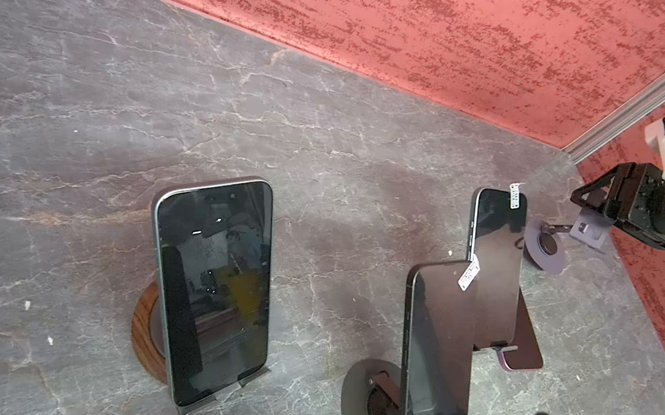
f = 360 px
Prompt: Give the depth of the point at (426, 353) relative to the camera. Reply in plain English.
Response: Close to 0.259 meters.

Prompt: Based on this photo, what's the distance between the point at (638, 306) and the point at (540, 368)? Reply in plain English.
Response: I get 0.343 meters.

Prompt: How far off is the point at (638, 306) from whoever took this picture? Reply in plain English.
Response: Roughly 0.621 meters from the viewpoint.

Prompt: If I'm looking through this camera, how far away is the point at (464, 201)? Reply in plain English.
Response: That's 0.548 meters.

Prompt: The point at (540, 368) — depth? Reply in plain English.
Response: Close to 0.434 meters.

